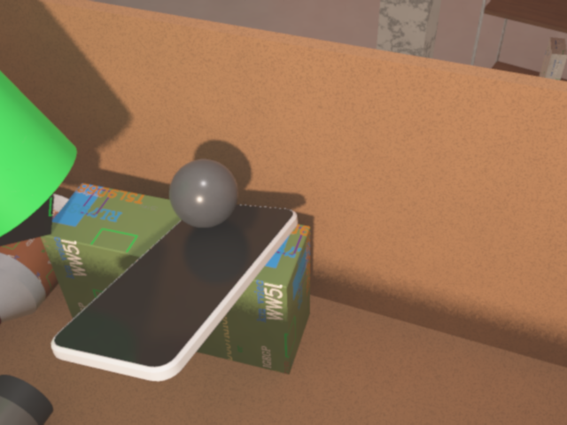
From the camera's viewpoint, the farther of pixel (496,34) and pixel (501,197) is pixel (496,34).
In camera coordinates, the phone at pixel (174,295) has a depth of 13.9 in.
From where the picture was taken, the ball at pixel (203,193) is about 15.3 in away.
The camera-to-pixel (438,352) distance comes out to 18.8 in.
